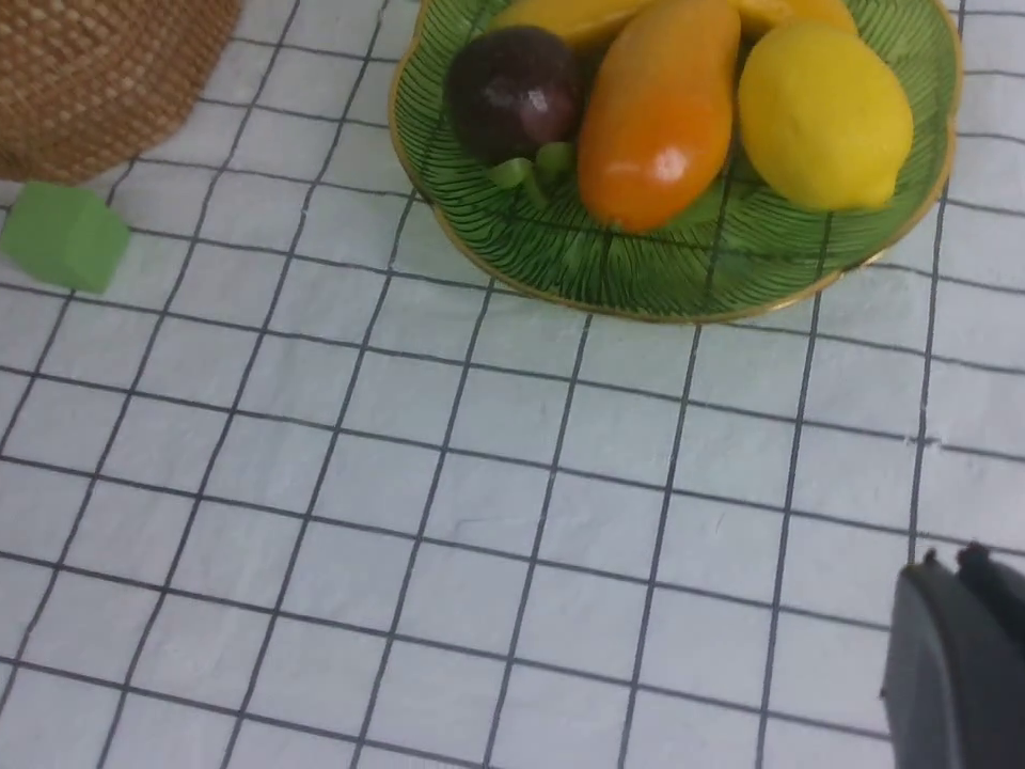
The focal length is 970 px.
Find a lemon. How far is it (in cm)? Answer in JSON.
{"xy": [819, 92], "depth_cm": 39.1}
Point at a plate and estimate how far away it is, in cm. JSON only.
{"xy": [748, 254], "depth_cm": 43.5}
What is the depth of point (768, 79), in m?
0.401
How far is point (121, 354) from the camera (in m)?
0.441
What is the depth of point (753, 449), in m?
0.398
